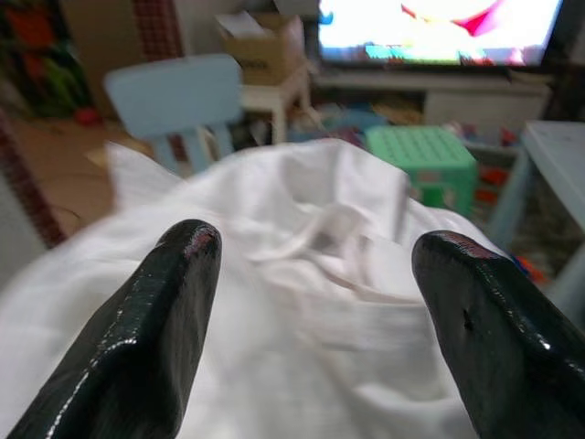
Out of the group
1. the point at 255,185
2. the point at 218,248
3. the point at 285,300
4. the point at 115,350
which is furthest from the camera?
the point at 255,185

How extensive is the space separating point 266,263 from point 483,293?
0.19 metres

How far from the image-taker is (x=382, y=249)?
26.7 centimetres

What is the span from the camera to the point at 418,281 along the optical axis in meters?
0.11

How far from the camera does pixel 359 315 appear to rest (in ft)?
0.64

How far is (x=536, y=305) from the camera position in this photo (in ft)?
0.21

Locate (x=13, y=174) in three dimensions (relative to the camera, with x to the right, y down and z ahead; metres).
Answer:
(-0.718, -0.116, 0.935)

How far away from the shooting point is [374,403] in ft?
0.53

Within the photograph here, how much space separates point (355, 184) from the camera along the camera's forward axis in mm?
318

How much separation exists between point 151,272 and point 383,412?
131 mm

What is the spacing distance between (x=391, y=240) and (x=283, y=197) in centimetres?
8.9

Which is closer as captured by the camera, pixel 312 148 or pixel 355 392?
pixel 355 392

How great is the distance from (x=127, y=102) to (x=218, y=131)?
25.6cm

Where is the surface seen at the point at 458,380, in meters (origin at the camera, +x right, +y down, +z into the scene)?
(0.035, 0.035, 0.082)

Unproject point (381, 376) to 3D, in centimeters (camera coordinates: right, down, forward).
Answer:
(3.9, 7.2, 17.2)

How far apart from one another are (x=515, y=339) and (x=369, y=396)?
0.12 meters

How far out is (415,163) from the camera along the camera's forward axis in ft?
3.10

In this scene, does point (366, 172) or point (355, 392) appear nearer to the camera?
point (355, 392)

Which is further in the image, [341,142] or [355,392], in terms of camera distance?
[341,142]

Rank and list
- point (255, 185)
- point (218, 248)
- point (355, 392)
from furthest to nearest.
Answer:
point (255, 185), point (355, 392), point (218, 248)

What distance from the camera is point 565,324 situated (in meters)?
0.06

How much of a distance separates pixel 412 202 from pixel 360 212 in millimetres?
55

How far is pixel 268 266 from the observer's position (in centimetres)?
24.8
